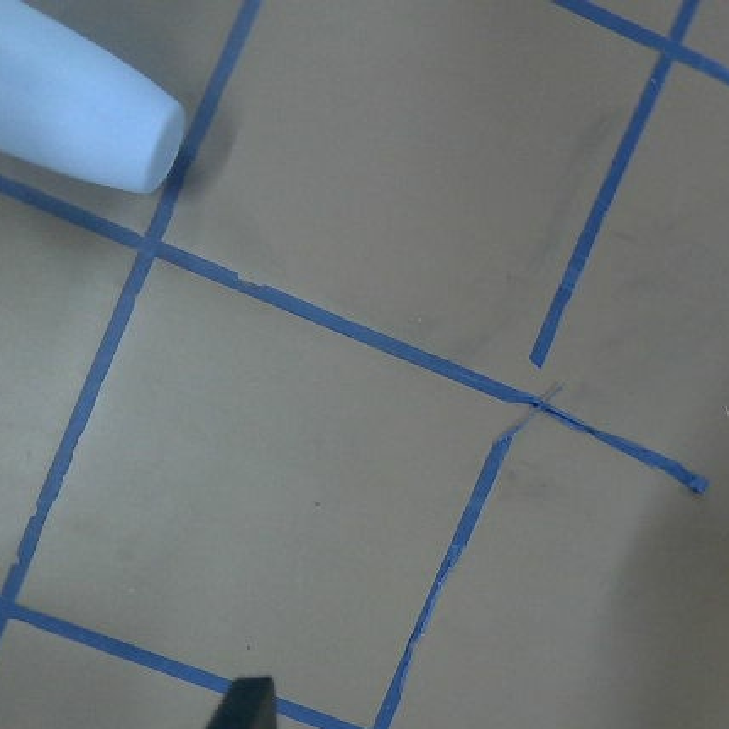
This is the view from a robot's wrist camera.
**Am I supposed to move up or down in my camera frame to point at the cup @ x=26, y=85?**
up

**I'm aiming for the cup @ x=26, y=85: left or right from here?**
left

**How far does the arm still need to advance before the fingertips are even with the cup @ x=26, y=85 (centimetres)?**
25.2

